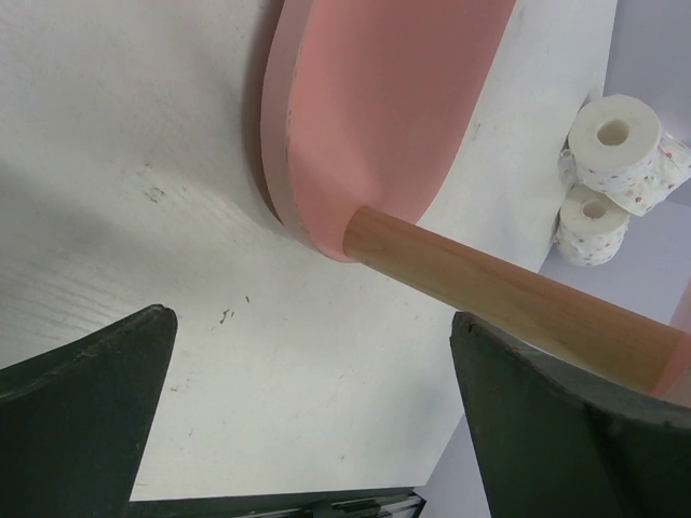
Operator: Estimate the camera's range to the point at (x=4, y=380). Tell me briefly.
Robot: Relative to the camera, the point at (x=4, y=380) sits at a depth of 3.2 inches.
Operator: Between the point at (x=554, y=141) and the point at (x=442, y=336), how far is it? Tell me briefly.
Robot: Measured point to point, the point at (x=442, y=336) and the point at (x=554, y=141) are 12.2 inches apart.
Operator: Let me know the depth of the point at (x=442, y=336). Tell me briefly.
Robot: Along the camera's viewing axis, the point at (x=442, y=336) is 22.4 inches out.
